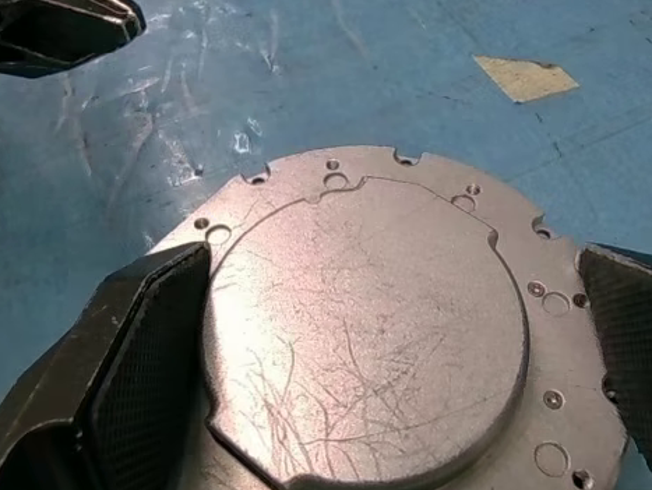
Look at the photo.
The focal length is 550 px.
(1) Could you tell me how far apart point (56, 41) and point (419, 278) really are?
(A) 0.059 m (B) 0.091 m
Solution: B
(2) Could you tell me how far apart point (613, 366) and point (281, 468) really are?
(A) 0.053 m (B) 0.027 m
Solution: A
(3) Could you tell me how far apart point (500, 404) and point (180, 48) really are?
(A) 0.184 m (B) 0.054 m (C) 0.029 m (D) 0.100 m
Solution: A
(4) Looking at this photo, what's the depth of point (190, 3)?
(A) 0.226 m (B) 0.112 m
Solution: A
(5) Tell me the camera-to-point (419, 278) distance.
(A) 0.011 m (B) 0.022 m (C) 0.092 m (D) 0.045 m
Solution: C
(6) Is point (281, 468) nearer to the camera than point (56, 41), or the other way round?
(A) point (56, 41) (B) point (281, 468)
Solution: B
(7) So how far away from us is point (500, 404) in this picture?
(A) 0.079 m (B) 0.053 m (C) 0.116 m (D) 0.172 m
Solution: A
